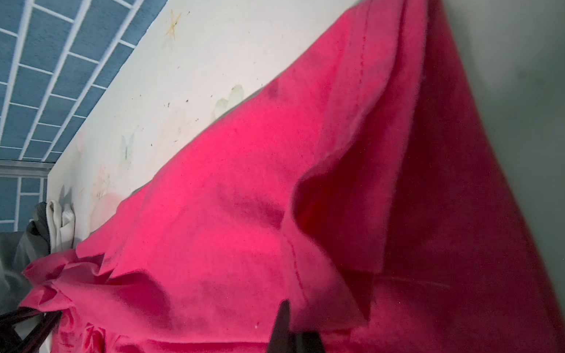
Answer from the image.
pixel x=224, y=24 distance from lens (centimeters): 18.7
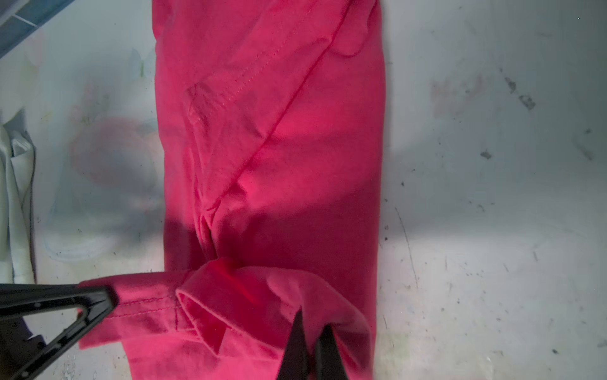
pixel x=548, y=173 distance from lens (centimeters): 11.6
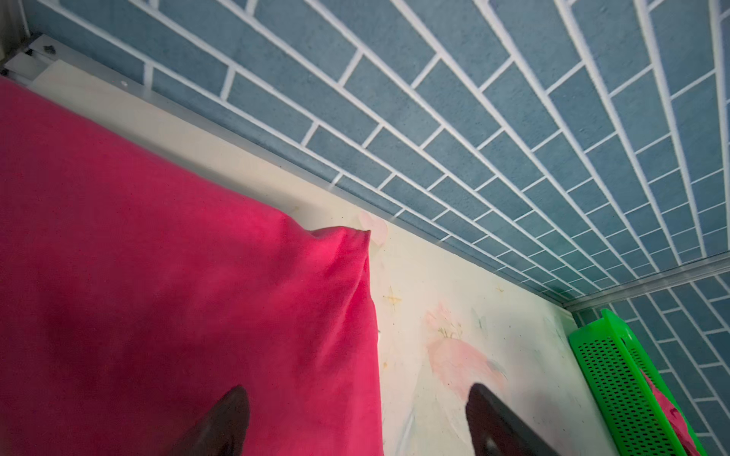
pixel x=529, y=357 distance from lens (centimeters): 47.8
